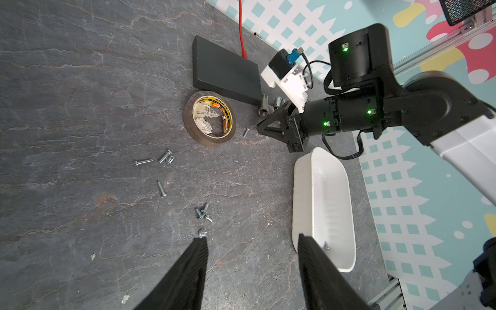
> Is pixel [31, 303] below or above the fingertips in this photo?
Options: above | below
below
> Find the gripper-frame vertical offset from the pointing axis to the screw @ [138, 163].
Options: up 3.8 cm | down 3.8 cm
down 3.8 cm
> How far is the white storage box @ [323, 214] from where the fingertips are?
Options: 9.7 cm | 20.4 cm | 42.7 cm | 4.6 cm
42.7 cm
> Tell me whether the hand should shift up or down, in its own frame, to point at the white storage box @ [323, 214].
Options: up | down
down
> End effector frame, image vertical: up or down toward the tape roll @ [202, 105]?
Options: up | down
up
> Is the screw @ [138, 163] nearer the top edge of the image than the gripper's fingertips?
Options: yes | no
yes
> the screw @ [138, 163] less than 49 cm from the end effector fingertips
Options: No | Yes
Yes
